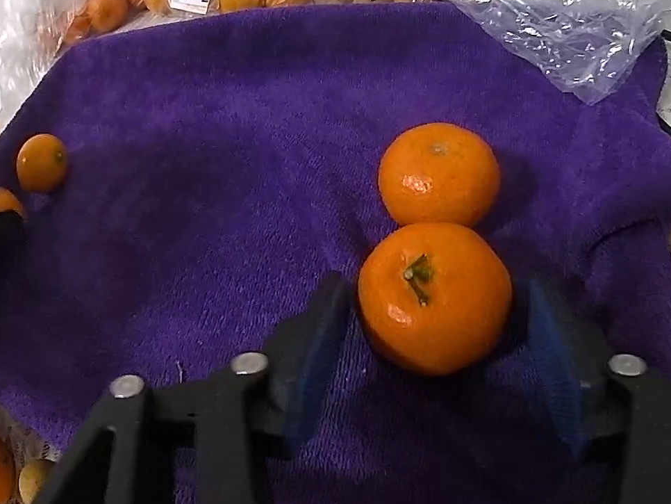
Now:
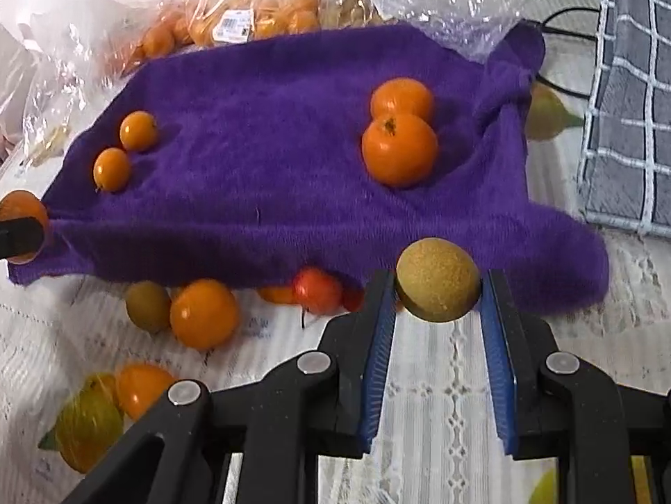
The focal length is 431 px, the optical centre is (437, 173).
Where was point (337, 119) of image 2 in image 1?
[319, 181]
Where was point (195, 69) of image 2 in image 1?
[125, 60]
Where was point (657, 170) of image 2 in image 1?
out of view
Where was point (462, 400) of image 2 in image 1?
out of view
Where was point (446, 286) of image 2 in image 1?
out of view
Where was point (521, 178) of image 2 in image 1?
out of view
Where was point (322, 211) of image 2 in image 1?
hidden
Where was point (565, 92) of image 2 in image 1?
out of view
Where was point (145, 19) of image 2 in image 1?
out of view
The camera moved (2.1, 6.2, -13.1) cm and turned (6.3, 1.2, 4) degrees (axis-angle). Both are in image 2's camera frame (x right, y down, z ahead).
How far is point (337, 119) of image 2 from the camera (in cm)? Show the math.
Match in image 1: (319, 181)
Lens distortion: small
Without the rotation = (319, 181) rotated by (-6.3, -1.2, -4) degrees = (311, 238)
Parallax in y = 238 - 119 = 119 px
Pixels from centre = 238 - 173 = 65 px
Depth = (focal length * move down - pixels from centre * move ahead) / parallax = (431 * 6.2 - 65 * (-13.1)) / 119 = (2672.2 - (-851.5)) / 119 = 3523.7 / 119 = 29.6 cm
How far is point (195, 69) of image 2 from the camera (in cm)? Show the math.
Match in image 1: (125, 60)
Lens distortion: too large to triangulate
Depth by eye ~ 33.7 cm
